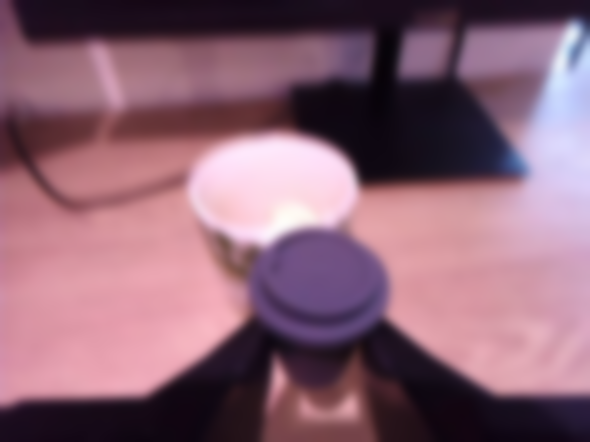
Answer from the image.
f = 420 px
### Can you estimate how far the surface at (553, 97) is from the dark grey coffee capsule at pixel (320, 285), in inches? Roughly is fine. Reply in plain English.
The 3D distance between the dark grey coffee capsule at pixel (320, 285) and the surface at (553, 97) comes to 17 in.

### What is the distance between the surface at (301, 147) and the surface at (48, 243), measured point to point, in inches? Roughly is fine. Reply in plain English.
The segment joining the surface at (301, 147) and the surface at (48, 243) has a length of 7 in.

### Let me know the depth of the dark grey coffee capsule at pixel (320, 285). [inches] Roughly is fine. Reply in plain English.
Looking through the camera, the dark grey coffee capsule at pixel (320, 285) is about 4 in away.

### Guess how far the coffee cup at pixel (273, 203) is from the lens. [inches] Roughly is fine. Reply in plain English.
Relative to the camera, the coffee cup at pixel (273, 203) sits at a depth of 10 in.

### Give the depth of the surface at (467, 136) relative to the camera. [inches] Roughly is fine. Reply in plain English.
The surface at (467, 136) appears at a camera distance of 14 in.

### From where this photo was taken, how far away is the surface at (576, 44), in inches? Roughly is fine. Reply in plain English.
Relative to the camera, the surface at (576, 44) sits at a depth of 19 in.

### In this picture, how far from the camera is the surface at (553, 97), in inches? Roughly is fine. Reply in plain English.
From where the picture was taken, the surface at (553, 97) is about 16 in away.

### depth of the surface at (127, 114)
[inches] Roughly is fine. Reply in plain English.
As far as I can tell, the surface at (127, 114) is 16 in from the camera.

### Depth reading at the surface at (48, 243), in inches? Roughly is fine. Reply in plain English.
The surface at (48, 243) is at a depth of 11 in.

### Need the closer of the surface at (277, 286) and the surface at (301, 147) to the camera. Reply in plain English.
Looking at the surface at (277, 286) and the surface at (301, 147), the camera sits closer to the surface at (277, 286).

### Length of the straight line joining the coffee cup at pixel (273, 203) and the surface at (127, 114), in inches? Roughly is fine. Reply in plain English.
The Euclidean distance from the coffee cup at pixel (273, 203) to the surface at (127, 114) measures 9 in.

